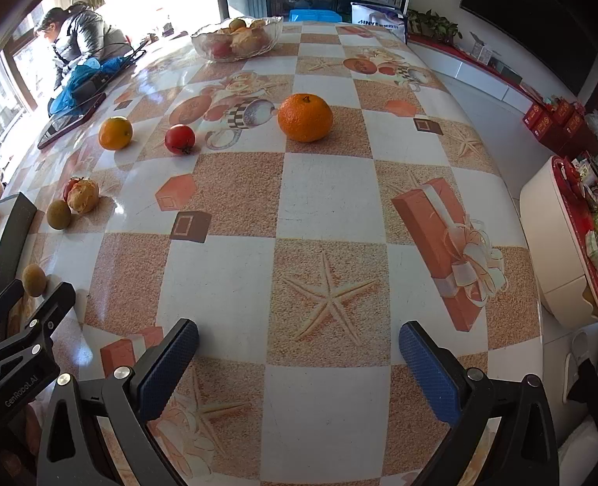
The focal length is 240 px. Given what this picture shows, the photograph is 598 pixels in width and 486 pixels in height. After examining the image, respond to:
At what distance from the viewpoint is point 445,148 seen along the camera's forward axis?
0.531 ft

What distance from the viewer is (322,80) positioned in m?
0.206

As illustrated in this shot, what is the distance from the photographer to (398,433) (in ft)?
0.280

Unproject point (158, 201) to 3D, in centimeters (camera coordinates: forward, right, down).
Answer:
(14.2, -9.5, -2.9)

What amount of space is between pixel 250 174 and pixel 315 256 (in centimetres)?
6.9

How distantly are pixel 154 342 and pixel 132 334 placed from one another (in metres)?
0.017

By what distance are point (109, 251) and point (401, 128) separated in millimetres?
241

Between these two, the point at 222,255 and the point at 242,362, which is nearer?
the point at 242,362

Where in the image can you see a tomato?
(180,139)

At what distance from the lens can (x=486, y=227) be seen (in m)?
0.131

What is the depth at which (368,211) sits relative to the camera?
0.138 meters

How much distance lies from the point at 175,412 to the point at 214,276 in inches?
3.09

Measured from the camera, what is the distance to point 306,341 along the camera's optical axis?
0.354 feet

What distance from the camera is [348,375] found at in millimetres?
101

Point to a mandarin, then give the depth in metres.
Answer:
[305, 117], 0.140 metres

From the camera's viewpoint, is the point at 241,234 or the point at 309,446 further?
the point at 241,234

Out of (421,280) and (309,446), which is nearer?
(309,446)

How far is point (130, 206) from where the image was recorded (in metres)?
0.140

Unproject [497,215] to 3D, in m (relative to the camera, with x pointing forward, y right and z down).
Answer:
(0.135, 0.149, -0.022)
